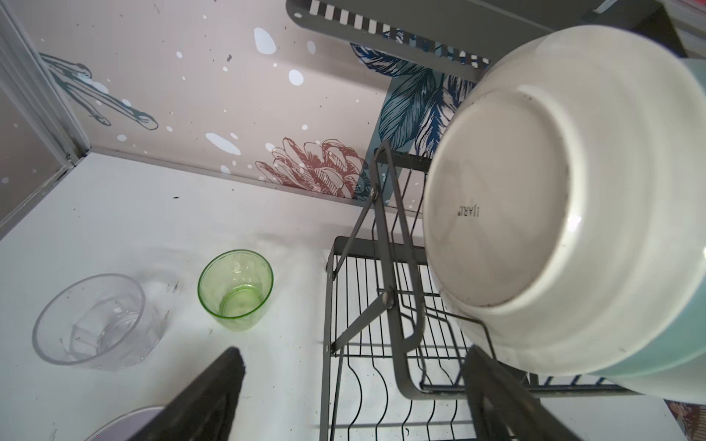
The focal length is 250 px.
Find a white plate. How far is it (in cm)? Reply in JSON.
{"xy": [535, 199], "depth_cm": 13.6}
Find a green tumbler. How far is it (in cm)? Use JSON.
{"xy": [234, 290], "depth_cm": 37.7}
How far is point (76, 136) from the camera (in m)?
0.46
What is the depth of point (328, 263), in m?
0.41
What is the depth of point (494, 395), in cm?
7.4
